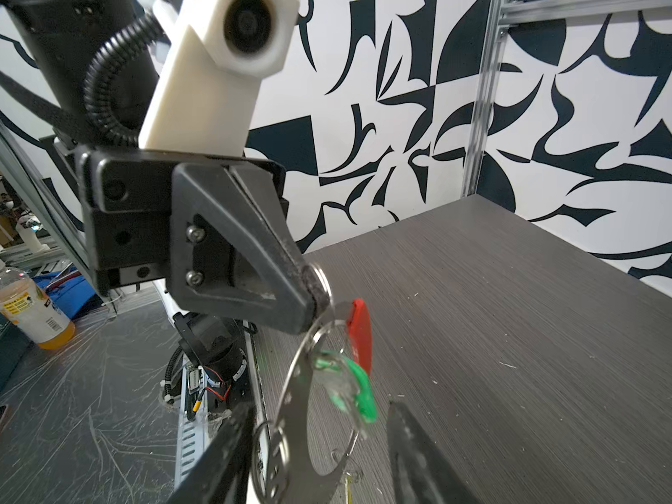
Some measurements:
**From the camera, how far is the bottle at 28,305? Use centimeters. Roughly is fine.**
51 cm or so.

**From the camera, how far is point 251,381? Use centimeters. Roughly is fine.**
46 cm or so.

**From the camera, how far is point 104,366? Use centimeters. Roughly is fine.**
51 cm or so.

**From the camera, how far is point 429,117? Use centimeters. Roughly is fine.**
76 cm or so.

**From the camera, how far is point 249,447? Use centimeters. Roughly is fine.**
9 cm or so.

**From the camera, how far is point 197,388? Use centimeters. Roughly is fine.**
44 cm or so.

